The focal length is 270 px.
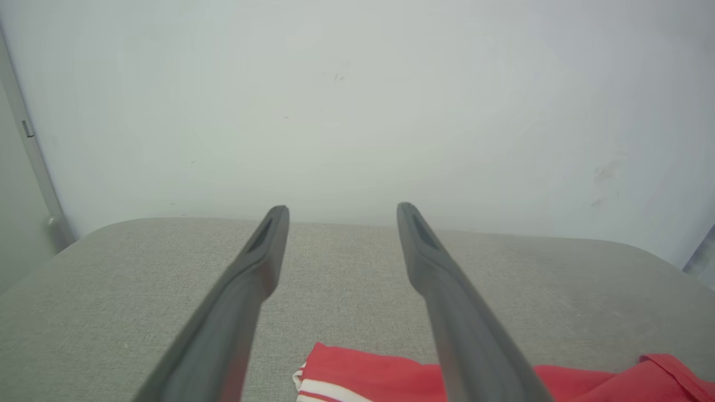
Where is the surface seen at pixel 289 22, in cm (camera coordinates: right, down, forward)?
(-13.0, -33.3, 53.4)

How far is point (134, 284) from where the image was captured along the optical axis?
0.329 meters

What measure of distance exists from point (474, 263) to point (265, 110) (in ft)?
1.672

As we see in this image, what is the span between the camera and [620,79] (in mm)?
628

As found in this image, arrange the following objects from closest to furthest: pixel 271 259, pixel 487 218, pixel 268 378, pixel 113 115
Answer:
pixel 271 259 < pixel 268 378 < pixel 113 115 < pixel 487 218

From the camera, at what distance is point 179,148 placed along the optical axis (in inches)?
24.27

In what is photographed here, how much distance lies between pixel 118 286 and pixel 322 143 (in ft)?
1.435

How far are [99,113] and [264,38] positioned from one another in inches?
15.73

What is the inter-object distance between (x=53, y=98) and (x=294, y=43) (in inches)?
21.11

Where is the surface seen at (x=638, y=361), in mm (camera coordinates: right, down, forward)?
(322, 194, 290)

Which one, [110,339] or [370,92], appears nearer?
[110,339]

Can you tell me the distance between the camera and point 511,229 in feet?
2.521

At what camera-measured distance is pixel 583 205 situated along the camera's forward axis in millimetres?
759

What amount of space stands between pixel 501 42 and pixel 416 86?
20.2 cm

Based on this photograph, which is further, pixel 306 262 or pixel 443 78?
pixel 443 78

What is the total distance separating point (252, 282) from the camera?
0.073 metres

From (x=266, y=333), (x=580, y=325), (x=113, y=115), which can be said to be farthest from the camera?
(x=113, y=115)

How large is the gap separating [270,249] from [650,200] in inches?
44.79

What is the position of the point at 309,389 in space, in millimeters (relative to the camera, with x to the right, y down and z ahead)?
(-41, 174, 236)

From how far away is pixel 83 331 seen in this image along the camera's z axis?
10.43 inches

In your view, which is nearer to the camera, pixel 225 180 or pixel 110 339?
pixel 110 339

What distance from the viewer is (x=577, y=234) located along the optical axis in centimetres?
79.8

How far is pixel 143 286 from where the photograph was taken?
0.328 meters
